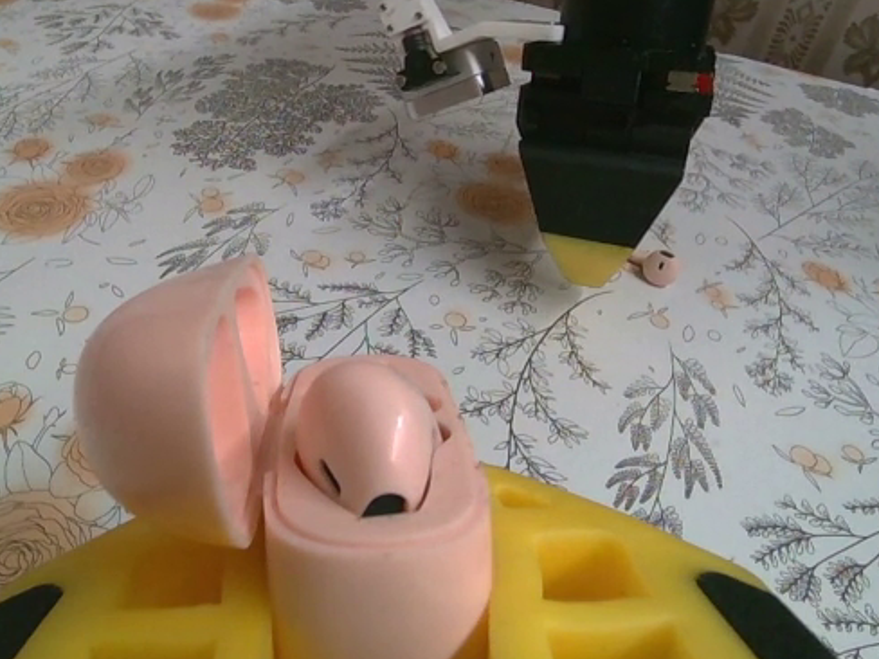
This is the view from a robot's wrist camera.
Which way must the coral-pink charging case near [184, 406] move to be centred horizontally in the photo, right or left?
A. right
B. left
A.
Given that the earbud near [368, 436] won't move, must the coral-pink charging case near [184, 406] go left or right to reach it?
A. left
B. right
B.
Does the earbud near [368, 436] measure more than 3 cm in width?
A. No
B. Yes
A.
